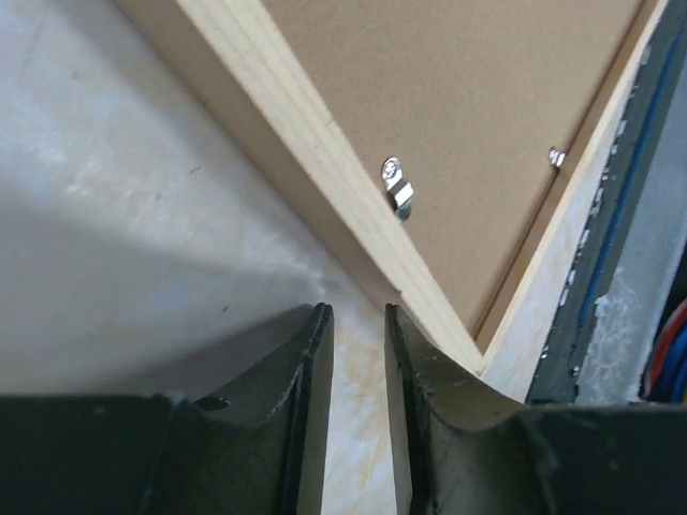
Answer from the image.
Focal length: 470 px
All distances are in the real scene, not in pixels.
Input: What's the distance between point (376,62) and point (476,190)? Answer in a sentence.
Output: The real-world distance between point (376,62) and point (476,190) is approximately 7.9 cm.
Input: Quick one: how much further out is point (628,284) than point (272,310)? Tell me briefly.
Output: Depth-wise, point (628,284) exceeds point (272,310) by 35.9 cm.
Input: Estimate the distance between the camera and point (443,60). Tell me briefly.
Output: Point (443,60) lies at roughly 15.4 cm from the camera.
